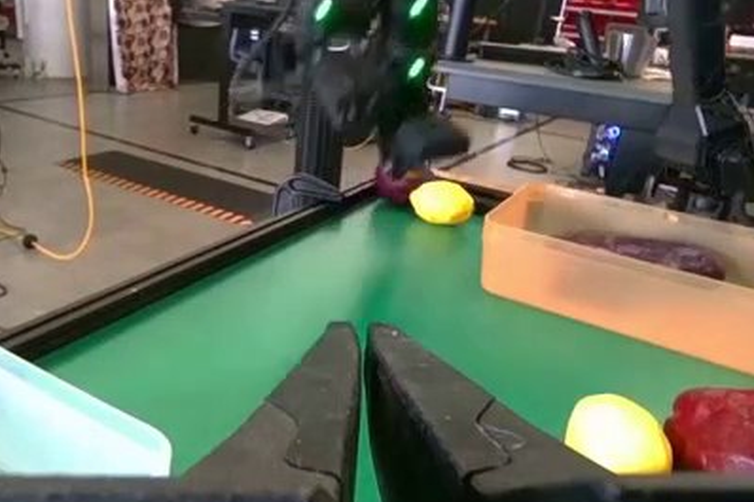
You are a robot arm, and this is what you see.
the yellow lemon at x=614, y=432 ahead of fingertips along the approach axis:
162 mm
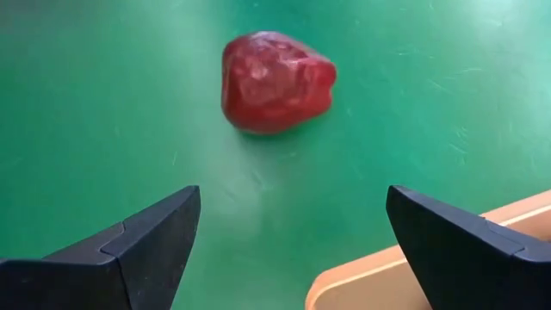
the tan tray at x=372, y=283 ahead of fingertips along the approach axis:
73 mm
